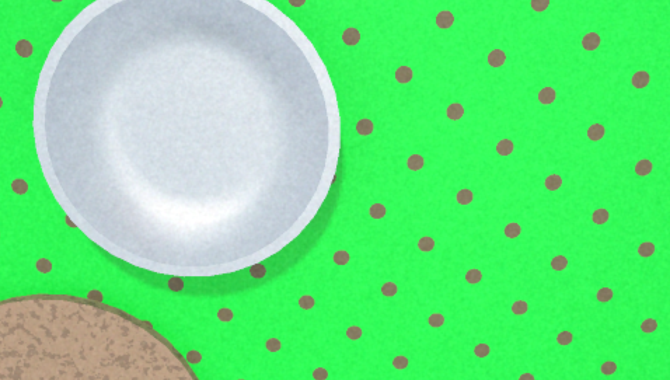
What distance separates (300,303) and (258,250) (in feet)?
0.105

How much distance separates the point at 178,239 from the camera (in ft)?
0.706

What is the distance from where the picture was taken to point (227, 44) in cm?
20.6

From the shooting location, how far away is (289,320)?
0.773 feet

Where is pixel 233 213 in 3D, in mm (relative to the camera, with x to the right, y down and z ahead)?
(-29, 7, 218)

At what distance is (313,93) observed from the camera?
0.201 m

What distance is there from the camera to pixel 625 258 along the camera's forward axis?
234 millimetres

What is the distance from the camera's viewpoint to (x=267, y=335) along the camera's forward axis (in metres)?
0.237

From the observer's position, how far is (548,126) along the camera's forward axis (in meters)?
0.221

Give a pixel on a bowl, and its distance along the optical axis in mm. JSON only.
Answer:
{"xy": [187, 125], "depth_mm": 212}

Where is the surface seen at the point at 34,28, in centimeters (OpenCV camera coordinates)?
(-8.2, -4.4, 20.6)

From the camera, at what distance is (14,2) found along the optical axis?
204 mm
